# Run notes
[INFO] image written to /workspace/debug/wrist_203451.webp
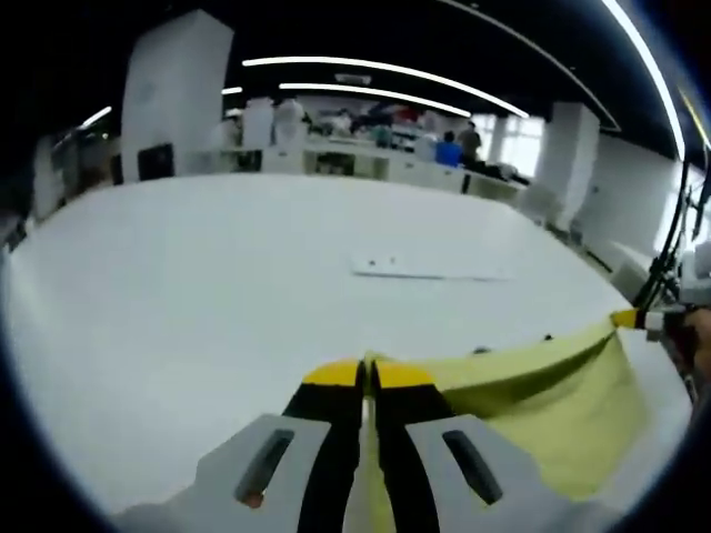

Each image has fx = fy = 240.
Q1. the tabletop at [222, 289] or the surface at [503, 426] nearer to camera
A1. the surface at [503, 426]

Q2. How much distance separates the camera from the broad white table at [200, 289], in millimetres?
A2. ~235 mm

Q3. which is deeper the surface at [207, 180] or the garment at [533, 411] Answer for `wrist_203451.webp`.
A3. the surface at [207, 180]

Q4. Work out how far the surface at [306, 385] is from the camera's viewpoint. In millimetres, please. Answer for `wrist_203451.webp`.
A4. ~87 mm

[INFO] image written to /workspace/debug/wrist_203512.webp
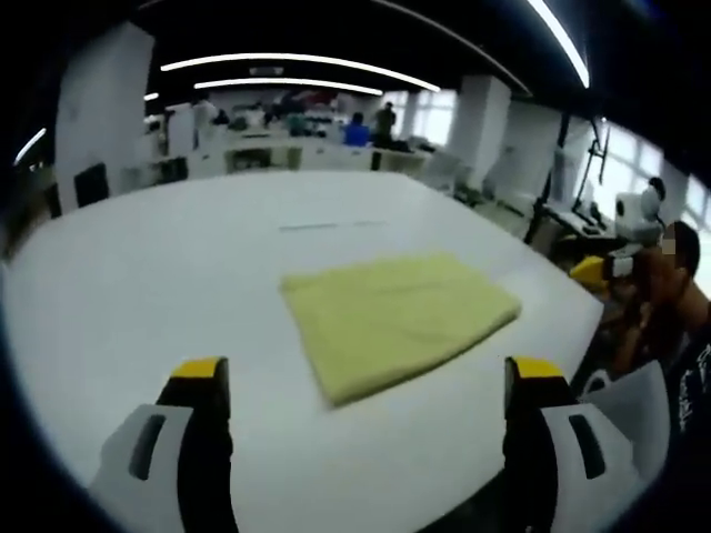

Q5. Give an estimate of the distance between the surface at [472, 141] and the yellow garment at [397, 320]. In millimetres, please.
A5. ~4567 mm

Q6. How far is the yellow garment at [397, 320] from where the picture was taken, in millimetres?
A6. ~326 mm

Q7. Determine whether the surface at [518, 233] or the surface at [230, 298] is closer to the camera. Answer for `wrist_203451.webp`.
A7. the surface at [230, 298]

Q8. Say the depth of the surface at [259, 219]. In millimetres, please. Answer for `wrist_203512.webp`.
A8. ~548 mm

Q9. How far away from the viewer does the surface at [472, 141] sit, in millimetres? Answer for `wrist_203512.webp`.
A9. ~3705 mm

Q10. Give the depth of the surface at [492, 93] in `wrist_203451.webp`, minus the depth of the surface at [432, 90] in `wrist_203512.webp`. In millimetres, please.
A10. -739 mm

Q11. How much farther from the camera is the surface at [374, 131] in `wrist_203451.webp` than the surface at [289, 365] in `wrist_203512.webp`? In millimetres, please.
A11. 4743 mm

